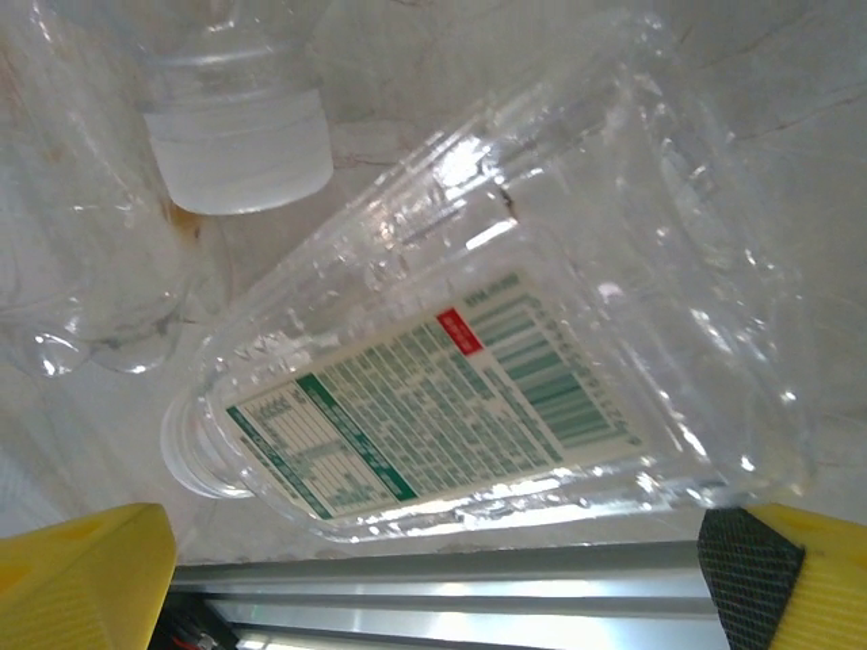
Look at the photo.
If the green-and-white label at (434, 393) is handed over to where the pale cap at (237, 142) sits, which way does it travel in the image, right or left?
left

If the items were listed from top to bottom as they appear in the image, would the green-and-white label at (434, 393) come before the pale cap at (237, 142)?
no

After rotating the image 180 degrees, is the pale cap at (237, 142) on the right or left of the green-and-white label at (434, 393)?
right

